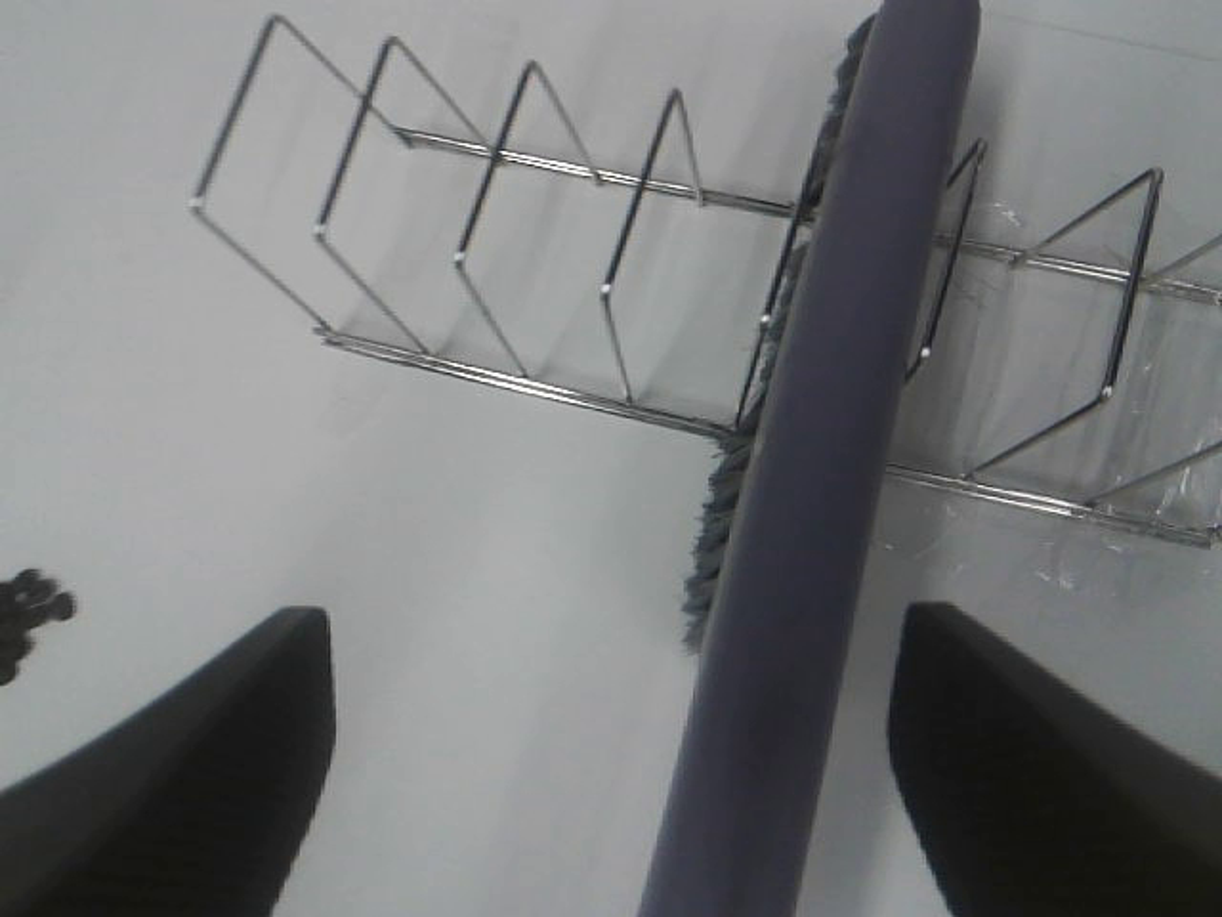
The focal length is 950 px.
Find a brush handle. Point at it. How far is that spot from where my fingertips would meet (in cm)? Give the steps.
Where the fingertips would meet: pixel (613, 673), depth ~ 12.0 cm
Brush handle: pixel (749, 772), depth ~ 18.3 cm
Forward = object depth - fingertip depth = 18.3 - 12.0 = 6.3 cm
Right of the fingertips ~ 2.6 cm
Down from the fingertips ~ 3.5 cm
Straight-line distance = sqrt(forward**2 + right**2 + down**2) = sqrt(6.3**2 + 2.6**2 + 3.5**2) = 7.7 cm
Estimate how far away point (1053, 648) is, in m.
0.296
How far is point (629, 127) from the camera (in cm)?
34.1
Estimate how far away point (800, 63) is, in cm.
33.8
